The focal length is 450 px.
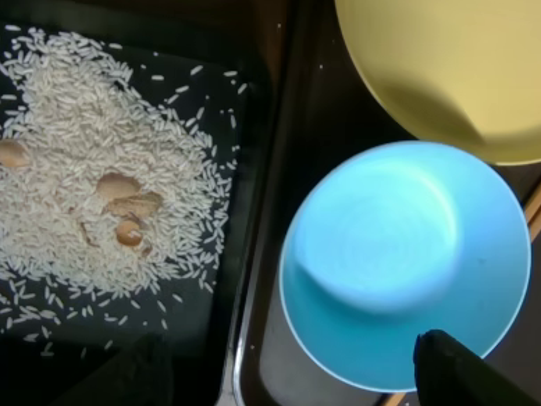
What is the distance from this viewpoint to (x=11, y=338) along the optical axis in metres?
0.241

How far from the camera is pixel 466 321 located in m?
0.228

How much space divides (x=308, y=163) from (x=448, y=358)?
16.5 cm

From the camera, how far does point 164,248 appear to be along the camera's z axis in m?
0.238

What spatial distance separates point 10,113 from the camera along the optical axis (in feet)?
0.724

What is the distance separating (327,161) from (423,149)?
0.175 ft

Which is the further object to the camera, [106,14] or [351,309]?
[351,309]

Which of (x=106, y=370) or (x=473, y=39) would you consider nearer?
(x=106, y=370)

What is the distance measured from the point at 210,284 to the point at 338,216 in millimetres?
78

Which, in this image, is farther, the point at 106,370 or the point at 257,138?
the point at 257,138

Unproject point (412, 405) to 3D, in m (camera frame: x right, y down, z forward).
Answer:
(0.085, 0.122, 0.269)

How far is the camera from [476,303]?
22.8 centimetres

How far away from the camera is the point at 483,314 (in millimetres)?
222

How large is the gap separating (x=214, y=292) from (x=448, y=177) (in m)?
0.136

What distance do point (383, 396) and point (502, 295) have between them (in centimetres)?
9.8

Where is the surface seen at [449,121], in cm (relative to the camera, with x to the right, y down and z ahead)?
(9.6, -4.3, 23.6)

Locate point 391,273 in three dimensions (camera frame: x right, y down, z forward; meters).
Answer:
(0.067, 0.039, 0.247)

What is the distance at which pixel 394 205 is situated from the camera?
24.0 cm

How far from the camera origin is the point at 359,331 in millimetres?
239

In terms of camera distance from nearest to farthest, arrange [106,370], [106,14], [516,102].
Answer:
[106,370], [106,14], [516,102]

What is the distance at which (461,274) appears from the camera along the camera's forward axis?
240 mm

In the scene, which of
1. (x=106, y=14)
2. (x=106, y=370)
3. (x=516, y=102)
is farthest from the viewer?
(x=516, y=102)
